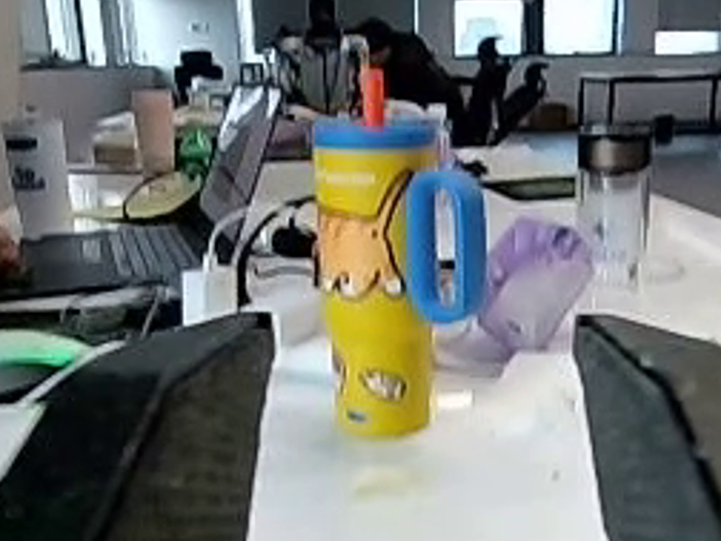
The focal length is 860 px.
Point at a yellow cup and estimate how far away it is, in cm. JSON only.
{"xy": [379, 181], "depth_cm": 55.2}
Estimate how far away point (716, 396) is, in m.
0.07
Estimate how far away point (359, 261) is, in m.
0.57
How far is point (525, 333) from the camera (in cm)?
73.4
